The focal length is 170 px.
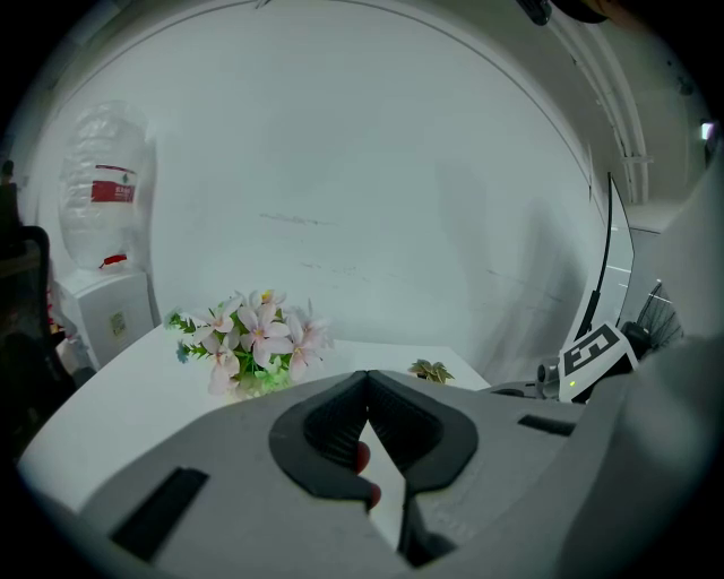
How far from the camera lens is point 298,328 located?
0.630ft

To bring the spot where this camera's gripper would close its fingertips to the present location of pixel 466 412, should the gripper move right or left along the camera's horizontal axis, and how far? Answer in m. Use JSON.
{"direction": "right", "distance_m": 0.032}

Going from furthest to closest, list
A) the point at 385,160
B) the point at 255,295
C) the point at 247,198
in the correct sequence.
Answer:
the point at 385,160
the point at 247,198
the point at 255,295

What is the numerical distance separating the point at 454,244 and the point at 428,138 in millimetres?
351

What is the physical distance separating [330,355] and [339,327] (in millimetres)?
131

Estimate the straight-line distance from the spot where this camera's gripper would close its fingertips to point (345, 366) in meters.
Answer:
0.29

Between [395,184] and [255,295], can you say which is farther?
[395,184]

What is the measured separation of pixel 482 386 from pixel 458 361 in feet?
0.39

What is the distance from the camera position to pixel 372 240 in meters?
0.47

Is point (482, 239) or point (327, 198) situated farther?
point (482, 239)

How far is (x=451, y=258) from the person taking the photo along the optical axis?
1.743 ft

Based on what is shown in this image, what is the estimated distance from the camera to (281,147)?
35.2 centimetres

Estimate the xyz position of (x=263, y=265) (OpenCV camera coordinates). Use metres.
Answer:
(-0.278, -0.066, 0.430)

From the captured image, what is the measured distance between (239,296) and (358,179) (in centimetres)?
40.7

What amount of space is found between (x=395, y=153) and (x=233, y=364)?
585mm

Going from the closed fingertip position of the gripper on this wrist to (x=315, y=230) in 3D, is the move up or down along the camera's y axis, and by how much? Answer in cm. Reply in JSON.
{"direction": "up", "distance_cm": 21.1}

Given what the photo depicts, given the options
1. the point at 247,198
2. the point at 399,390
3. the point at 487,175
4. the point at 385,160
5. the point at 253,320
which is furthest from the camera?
the point at 487,175

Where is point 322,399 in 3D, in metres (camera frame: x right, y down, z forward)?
(-0.018, 0.049, 0.067)

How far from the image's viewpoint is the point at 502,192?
1.624 ft

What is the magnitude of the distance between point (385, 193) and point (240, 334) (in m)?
0.46

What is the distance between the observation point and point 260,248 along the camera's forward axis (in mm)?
417

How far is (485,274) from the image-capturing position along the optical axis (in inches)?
22.73

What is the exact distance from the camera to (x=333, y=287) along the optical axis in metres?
0.49

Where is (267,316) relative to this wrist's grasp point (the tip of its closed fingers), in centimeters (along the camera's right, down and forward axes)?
(-12.6, -2.0, 8.2)

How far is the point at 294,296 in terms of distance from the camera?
1.544 ft

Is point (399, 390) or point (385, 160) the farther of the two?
point (385, 160)

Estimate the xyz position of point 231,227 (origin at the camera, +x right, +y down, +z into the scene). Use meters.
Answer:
(-0.362, -0.168, 0.385)
